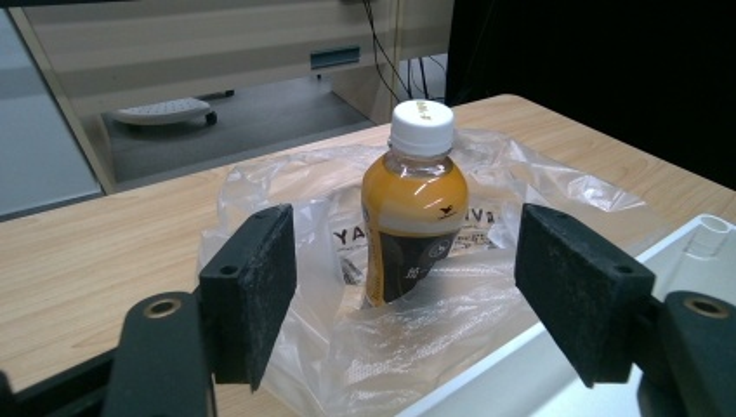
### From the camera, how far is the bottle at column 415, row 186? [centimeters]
18.4 centimeters

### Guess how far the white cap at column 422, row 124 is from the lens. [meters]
0.170 meters

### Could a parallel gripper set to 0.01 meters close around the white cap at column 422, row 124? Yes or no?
No

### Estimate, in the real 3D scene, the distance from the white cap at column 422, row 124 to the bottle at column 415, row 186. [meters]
0.031 meters

